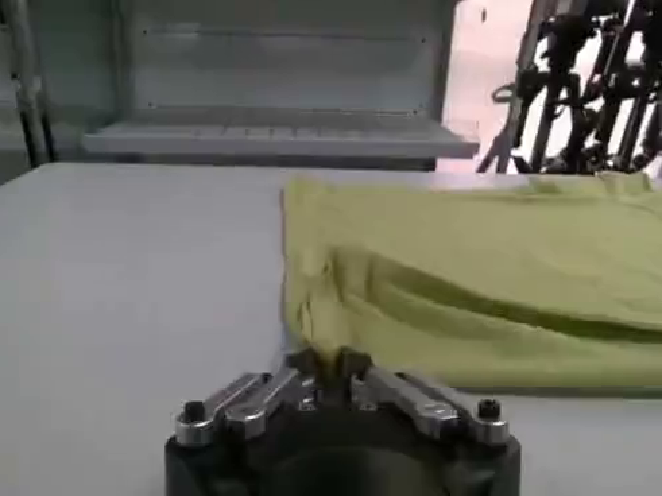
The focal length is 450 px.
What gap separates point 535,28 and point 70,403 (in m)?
0.98

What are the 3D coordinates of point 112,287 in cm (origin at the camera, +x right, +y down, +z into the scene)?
(-14.1, 2.6, 27.6)

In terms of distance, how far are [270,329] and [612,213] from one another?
39.6 cm

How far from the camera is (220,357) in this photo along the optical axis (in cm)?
22.3

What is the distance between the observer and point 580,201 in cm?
49.3

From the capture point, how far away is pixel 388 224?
399 mm

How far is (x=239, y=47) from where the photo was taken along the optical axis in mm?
1243

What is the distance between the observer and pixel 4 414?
17.9cm

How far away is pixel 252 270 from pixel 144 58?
116.8 cm

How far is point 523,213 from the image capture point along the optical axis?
45.1cm

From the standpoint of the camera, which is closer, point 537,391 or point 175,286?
point 537,391

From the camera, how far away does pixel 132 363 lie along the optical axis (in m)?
0.21

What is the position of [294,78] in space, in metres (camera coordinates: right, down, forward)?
(-0.108, -0.492, 1.295)

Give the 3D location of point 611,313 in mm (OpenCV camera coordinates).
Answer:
(165, 39, 273)

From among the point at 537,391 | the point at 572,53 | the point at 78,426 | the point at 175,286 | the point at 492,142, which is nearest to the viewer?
the point at 78,426

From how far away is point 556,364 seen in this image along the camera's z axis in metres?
0.23

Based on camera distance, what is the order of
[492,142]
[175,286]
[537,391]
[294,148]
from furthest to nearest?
[492,142], [294,148], [175,286], [537,391]

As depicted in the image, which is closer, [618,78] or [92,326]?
[92,326]

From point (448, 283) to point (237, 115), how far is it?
106.8cm

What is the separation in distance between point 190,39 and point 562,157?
3.386 ft

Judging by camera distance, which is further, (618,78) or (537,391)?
(618,78)

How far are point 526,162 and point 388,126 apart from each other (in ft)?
1.42

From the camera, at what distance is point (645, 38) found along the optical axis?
1.21 m
